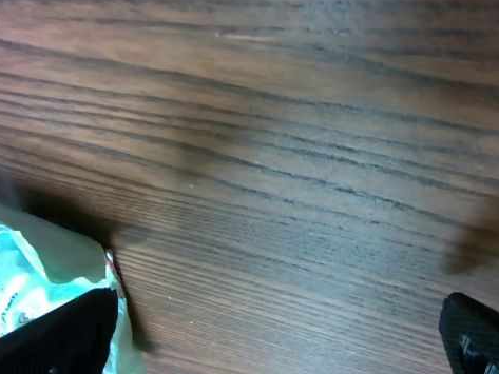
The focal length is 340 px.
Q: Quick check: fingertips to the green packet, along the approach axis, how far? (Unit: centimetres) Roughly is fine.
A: 2
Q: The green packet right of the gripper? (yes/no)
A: No.
